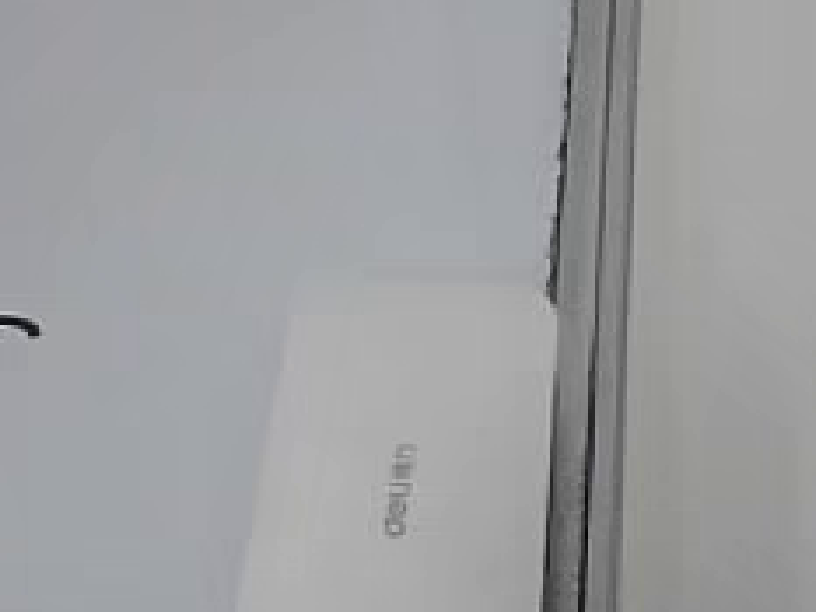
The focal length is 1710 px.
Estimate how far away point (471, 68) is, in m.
0.469
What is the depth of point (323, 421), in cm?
39.5
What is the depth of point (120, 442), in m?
0.396
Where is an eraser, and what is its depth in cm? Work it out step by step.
Location: (393, 554)
Endpoints: (245, 548), (543, 565)
Apparent span = √((543 − 245)² + (565 − 548)²) = 298 px
Physical span ≈ 6.4 cm
Depth = focal length × physical span ÷ apparent span = 1710 × 6.4 ÷ 298 = 36.7 cm
